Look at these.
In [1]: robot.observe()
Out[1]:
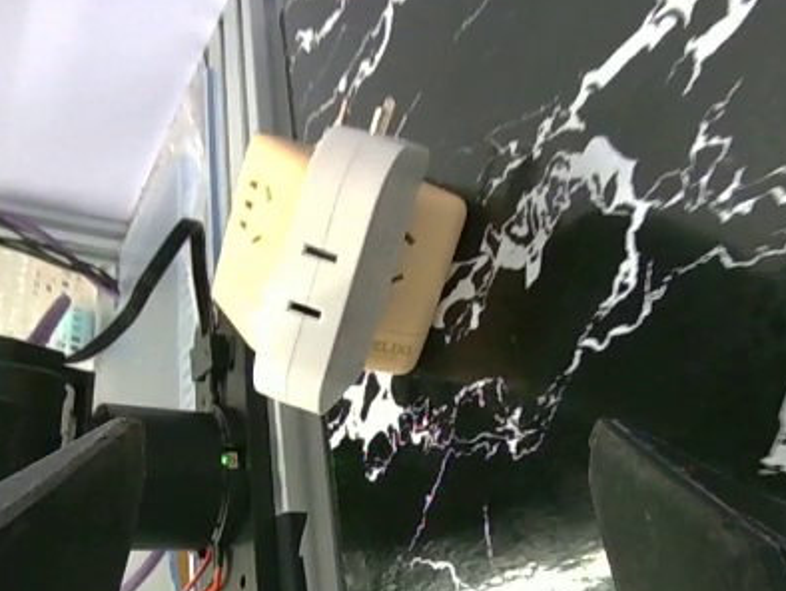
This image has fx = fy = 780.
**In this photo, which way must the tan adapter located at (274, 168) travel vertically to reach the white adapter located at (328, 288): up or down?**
down

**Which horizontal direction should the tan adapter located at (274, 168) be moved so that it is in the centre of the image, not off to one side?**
right

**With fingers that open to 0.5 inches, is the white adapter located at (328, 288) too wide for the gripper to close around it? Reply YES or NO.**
YES

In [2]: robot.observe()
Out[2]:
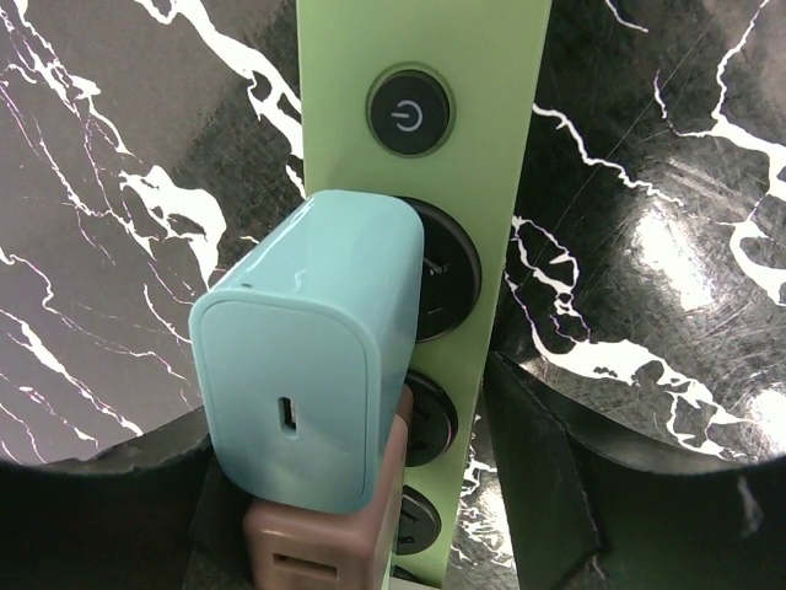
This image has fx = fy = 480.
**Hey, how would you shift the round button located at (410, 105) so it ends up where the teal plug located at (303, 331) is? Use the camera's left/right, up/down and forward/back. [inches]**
left by 0.6, down by 1.6 and back by 0.9

